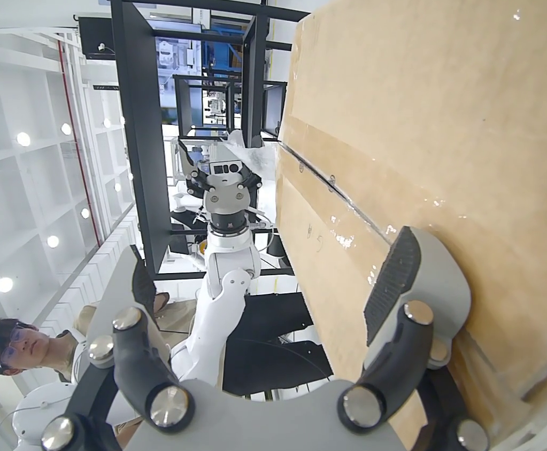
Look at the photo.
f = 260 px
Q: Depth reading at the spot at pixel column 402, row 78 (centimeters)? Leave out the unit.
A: 10.3
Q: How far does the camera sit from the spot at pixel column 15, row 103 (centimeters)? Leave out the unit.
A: 363.5
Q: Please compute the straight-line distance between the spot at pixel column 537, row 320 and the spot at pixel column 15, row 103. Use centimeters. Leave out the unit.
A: 567.9
